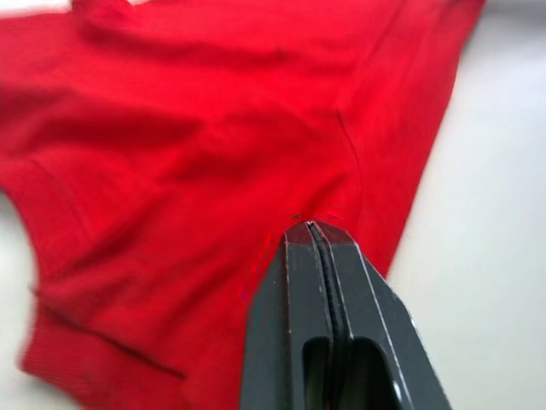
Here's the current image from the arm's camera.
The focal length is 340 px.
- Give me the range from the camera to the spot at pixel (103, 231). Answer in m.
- 0.125m
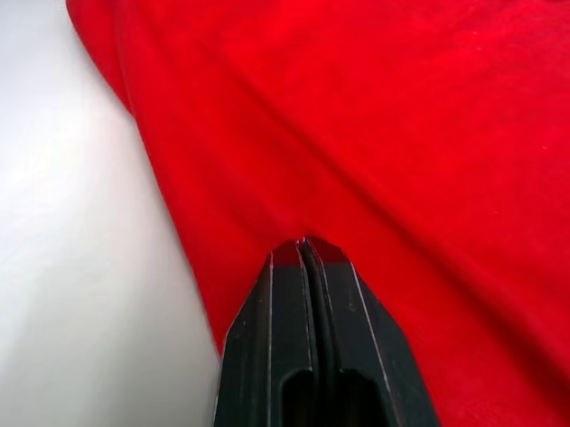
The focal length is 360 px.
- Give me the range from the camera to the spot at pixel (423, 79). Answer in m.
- 0.140m
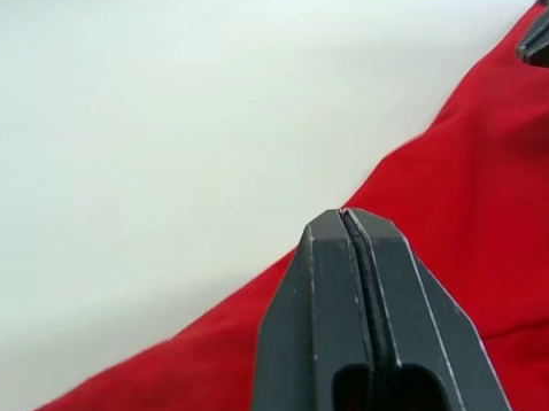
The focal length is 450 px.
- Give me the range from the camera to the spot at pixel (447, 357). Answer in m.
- 0.058m
